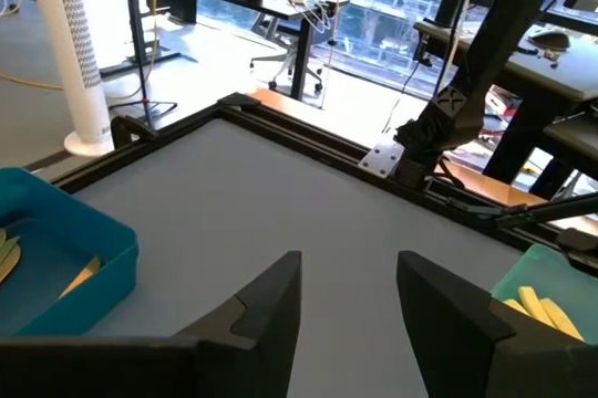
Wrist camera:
To slide the pale yellow utensil at (x=10, y=261) toward the centre of the photo, which side of it should I push, right or left?
left
To slide the blue tray at (x=66, y=232) to the nearest side edge of the photo, which way should it move, left or right?
left
